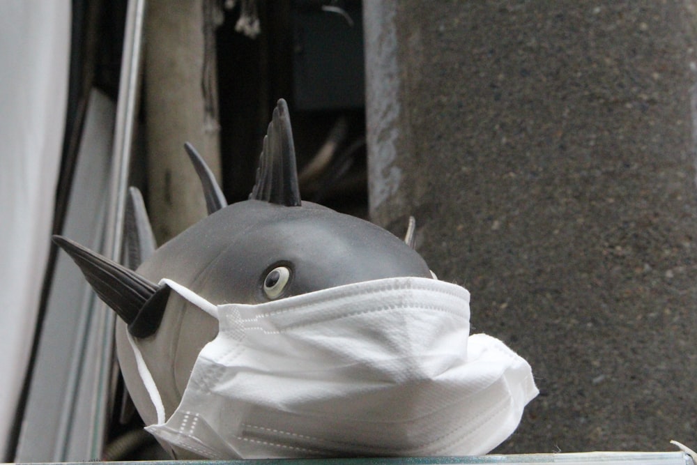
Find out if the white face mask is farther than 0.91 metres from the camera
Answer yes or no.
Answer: No
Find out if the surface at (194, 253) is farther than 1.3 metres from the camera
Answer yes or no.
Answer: No
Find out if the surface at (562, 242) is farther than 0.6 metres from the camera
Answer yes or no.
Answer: Yes
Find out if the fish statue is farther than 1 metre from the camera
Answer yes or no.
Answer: No
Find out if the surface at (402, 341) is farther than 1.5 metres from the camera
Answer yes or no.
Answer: No
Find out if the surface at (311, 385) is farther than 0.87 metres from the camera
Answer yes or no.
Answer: No
